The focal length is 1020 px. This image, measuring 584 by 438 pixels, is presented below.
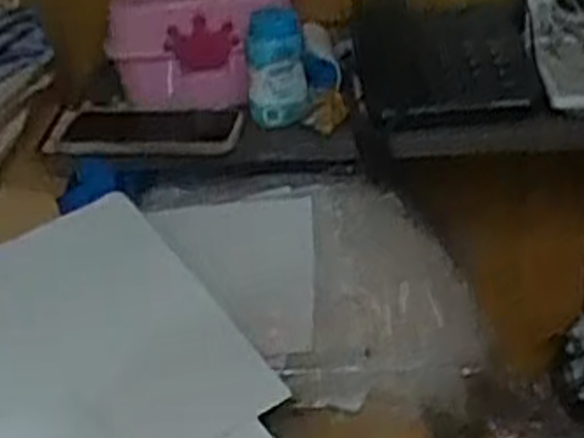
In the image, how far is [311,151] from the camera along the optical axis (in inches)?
35.80

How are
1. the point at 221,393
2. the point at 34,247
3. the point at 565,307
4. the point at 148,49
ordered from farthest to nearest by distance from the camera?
the point at 565,307 > the point at 148,49 > the point at 34,247 > the point at 221,393

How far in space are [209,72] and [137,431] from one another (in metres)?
0.442

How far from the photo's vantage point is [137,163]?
89.0cm

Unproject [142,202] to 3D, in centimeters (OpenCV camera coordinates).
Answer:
(-12.9, -1.4, 88.2)

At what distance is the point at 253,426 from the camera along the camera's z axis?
24.76 inches

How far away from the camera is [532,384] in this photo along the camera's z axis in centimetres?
117.6

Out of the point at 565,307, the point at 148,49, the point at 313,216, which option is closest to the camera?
the point at 313,216

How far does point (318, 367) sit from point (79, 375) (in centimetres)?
15.4

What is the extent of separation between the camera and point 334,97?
0.954 m

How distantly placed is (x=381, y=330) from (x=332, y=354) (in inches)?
2.34

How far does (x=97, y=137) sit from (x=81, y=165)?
3.2 centimetres

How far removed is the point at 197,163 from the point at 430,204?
0.665ft

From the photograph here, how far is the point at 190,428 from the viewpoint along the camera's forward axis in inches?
24.53

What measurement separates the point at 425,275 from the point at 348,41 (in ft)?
1.004

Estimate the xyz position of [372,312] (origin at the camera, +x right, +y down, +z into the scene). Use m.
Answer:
(0.057, 0.067, 0.727)

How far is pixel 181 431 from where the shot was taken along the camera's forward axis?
2.042 feet

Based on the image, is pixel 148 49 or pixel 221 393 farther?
pixel 148 49

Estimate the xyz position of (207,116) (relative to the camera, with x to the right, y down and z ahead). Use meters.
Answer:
(-0.076, -0.093, 0.930)

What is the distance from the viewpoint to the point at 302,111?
935 mm

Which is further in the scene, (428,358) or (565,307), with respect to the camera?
(565,307)

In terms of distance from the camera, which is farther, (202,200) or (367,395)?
(202,200)

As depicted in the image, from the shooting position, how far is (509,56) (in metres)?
0.945
